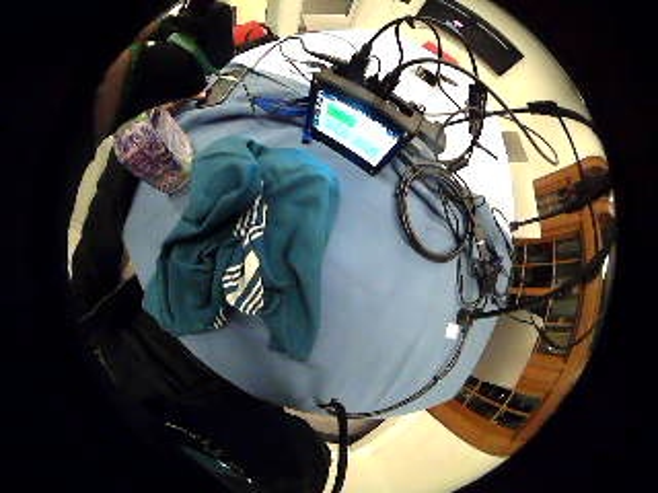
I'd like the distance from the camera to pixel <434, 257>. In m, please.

Close to 0.206 metres.

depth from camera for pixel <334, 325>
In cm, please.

Pixel <334, 325> sits about 16.5 centimetres away.

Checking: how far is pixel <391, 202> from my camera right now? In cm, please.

The camera is 21.3 centimetres from pixel <391, 202>.

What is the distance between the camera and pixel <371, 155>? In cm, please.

Close to 18.8 centimetres.

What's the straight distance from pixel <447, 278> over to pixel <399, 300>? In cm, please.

Close to 10.1 centimetres.

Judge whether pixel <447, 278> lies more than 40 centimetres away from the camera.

Nope

